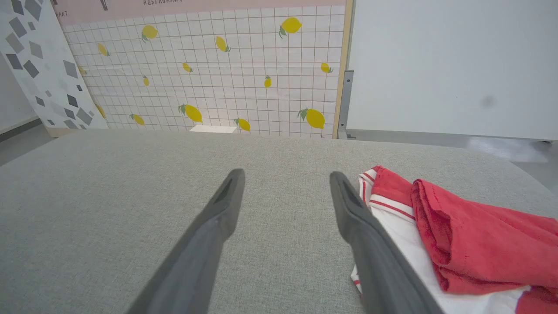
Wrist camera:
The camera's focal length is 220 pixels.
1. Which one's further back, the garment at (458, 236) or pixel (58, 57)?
pixel (58, 57)
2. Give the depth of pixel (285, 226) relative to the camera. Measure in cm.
25.3 cm
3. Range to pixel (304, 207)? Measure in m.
0.275 m
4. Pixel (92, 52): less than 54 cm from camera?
no
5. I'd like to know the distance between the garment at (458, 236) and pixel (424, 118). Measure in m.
1.021 m
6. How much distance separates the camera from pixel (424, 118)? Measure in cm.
101.9 cm
